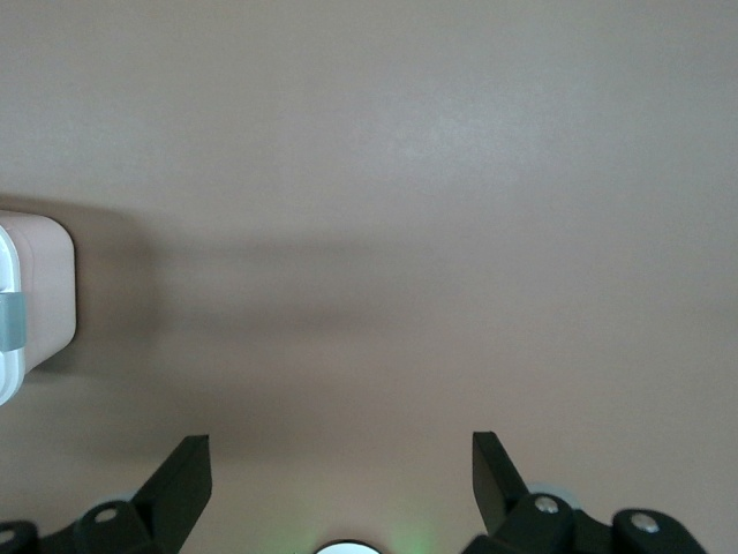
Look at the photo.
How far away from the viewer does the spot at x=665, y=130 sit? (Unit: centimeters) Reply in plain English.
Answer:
The estimated depth of the spot at x=665, y=130 from the camera is 55.9 cm.
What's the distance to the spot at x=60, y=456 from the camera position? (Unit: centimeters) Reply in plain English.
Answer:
The image puts the spot at x=60, y=456 at a depth of 68.9 cm.
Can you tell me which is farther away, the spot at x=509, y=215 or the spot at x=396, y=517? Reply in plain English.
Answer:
As for the spot at x=509, y=215 and the spot at x=396, y=517, the farther away is the spot at x=396, y=517.
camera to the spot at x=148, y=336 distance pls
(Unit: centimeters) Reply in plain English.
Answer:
The spot at x=148, y=336 appears at a camera distance of 64.3 cm.
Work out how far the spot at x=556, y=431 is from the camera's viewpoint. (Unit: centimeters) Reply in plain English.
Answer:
From the viewpoint of this photo, the spot at x=556, y=431 is 65.0 cm away.
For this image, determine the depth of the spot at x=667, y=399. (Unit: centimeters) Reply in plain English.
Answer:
Along the camera's viewing axis, the spot at x=667, y=399 is 63.3 cm out.
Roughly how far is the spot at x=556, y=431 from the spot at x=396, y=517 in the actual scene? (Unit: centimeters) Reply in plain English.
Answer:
The 3D distance between the spot at x=556, y=431 and the spot at x=396, y=517 comes to 27.9 cm.
